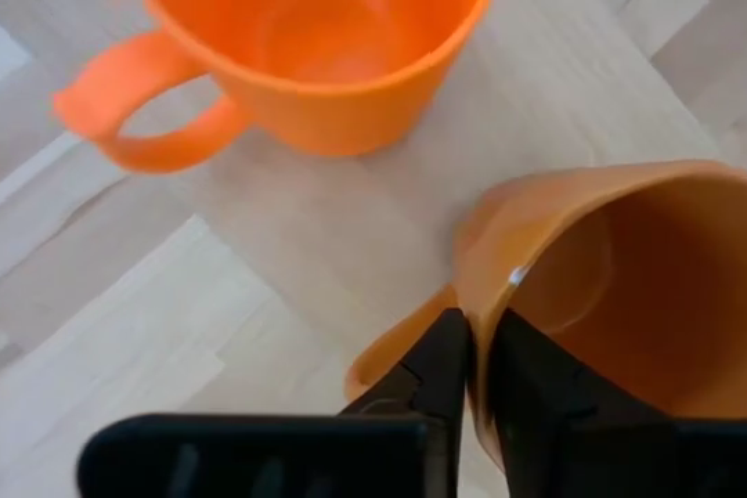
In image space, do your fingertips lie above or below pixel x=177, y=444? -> In the frame, the fingertips are above pixel x=177, y=444.
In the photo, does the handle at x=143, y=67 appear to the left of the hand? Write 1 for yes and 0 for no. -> 1
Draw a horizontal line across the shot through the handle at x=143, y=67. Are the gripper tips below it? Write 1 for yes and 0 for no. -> 1.
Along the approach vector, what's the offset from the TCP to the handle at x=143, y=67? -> I'd say 1.5 centimeters.
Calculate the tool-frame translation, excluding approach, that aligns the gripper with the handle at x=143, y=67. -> Move 7.8 centimeters to the left and 6.1 centimeters up.
